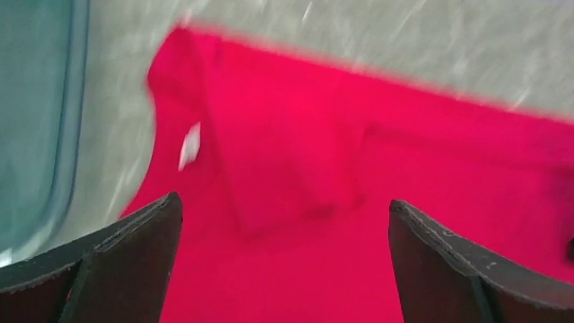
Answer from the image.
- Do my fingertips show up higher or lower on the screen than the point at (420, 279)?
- Higher.
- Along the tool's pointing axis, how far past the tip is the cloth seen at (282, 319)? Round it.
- About 5 cm.
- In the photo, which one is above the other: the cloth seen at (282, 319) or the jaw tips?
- The jaw tips.
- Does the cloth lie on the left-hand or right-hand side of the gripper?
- Left.
